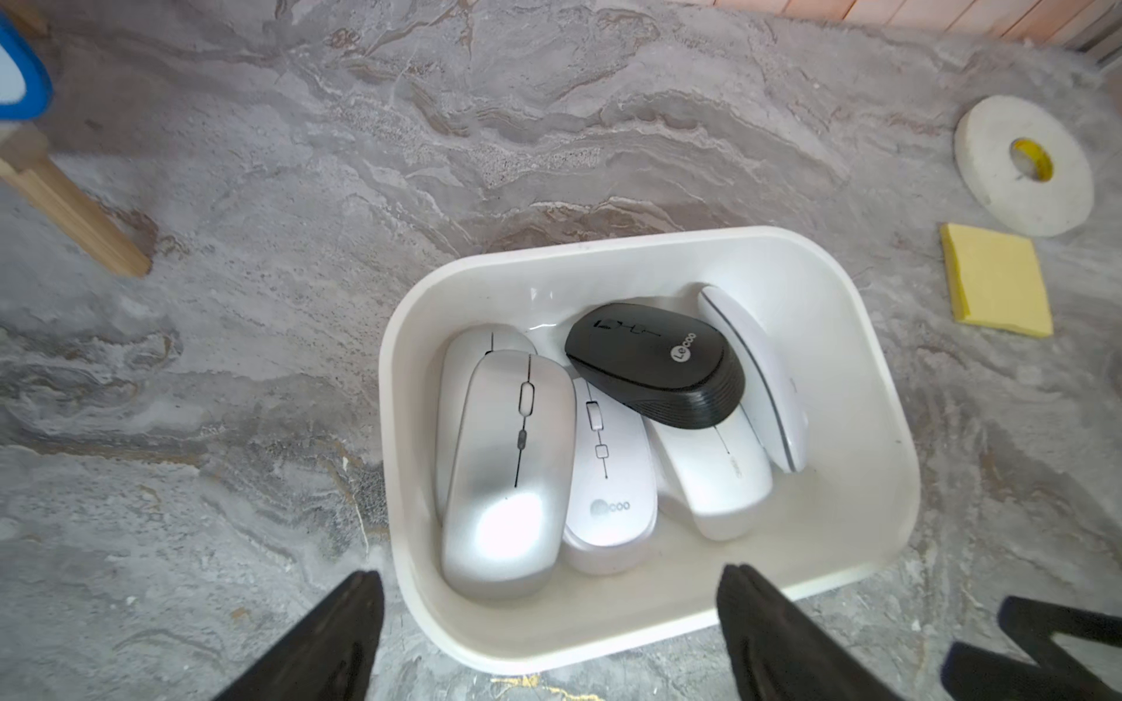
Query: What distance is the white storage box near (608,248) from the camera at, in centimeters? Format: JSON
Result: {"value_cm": 19.8}
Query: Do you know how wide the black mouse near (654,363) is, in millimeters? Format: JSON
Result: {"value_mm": 55}
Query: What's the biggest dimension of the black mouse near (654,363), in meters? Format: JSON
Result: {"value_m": 0.096}
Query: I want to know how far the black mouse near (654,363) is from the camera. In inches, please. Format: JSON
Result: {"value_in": 7.8}
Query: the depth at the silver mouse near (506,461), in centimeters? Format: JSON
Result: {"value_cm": 18.9}
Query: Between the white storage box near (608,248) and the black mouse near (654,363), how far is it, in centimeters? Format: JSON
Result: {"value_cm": 5.9}
